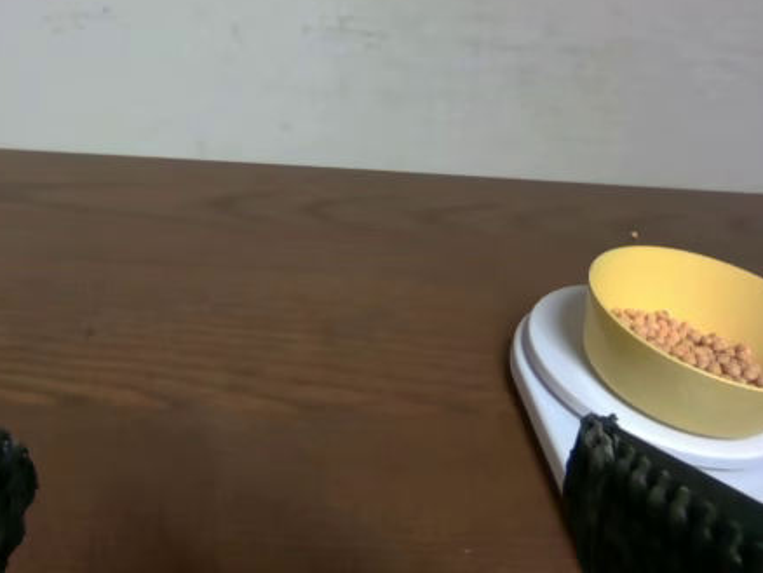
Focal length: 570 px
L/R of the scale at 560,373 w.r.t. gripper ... Right.
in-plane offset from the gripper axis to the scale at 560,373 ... 14 cm to the right / 12 cm down.
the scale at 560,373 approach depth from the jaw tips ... 18 cm.
